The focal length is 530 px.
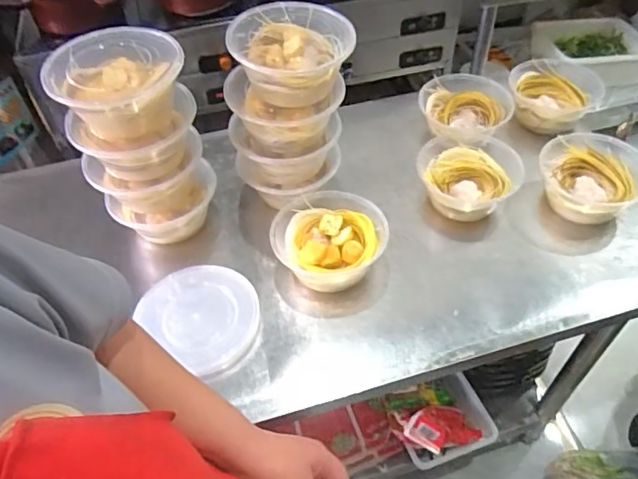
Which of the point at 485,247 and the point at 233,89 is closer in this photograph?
the point at 233,89

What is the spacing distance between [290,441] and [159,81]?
0.450 m

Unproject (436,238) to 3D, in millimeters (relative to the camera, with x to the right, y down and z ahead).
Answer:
(195, -2, 886)

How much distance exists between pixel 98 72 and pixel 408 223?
0.521m

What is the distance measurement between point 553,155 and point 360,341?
0.489 metres

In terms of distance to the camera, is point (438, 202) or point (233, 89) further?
point (438, 202)

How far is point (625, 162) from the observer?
0.901 metres

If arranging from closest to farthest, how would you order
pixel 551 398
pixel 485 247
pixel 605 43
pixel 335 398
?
1. pixel 335 398
2. pixel 485 247
3. pixel 551 398
4. pixel 605 43

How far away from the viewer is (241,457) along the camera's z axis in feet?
1.569

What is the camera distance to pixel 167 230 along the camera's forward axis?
0.856 m

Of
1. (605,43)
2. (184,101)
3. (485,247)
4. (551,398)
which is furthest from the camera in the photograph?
(605,43)

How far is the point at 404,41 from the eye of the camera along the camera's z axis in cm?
168.9

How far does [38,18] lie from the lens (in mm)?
1412

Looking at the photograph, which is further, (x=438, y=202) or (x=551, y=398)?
(x=551, y=398)

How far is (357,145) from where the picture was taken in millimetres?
1015

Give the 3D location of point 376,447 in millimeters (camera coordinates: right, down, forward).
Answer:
(133, 481, 1235)

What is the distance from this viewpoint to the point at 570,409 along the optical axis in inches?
62.60

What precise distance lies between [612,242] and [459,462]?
81.5cm

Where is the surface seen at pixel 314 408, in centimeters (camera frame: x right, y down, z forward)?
(-0.5, 22.0, 69.9)

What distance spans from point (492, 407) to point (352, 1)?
119.5 centimetres

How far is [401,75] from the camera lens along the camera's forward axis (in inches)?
70.55

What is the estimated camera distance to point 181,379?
47.9 centimetres

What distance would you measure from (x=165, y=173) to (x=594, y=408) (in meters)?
1.419
